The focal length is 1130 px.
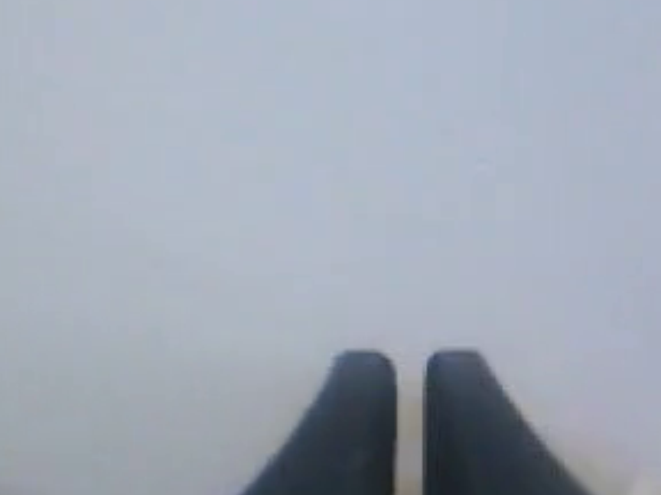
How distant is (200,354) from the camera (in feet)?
2.195

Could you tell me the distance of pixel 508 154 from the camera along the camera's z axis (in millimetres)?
630

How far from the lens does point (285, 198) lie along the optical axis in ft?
2.122

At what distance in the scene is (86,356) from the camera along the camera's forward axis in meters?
0.672

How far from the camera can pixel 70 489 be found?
689 millimetres

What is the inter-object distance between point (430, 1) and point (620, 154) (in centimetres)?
13.8

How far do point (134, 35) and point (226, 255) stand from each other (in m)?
0.134

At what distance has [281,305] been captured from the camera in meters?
0.661

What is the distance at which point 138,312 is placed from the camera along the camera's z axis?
0.665 metres

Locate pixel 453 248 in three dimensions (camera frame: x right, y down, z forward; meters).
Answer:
(0.071, 0.001, 0.647)

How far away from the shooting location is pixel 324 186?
0.644 metres

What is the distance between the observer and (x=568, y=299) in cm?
64.9

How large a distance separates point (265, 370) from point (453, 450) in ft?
1.892

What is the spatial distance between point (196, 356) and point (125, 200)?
99mm

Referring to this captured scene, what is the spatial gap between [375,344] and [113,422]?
0.159 m

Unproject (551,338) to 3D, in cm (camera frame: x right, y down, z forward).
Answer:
(12.9, 5.3, 65.5)

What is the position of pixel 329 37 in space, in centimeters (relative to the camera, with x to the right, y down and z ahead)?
(-0.1, -11.7, 62.3)

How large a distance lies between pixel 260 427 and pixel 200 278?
0.095 m

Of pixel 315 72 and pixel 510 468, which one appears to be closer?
pixel 510 468

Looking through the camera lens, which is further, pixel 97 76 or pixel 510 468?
pixel 97 76
